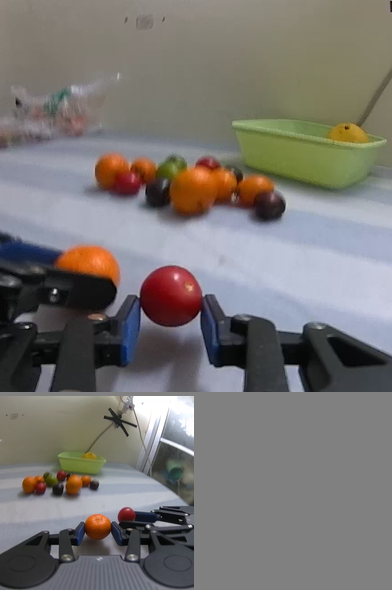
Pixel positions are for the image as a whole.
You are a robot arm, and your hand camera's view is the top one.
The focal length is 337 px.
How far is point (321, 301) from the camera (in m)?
0.184
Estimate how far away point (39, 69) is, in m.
0.670
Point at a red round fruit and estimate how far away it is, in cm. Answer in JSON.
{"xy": [171, 302], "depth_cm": 13.6}
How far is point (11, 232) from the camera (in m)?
0.285
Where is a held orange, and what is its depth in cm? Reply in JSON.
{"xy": [88, 263], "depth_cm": 17.4}
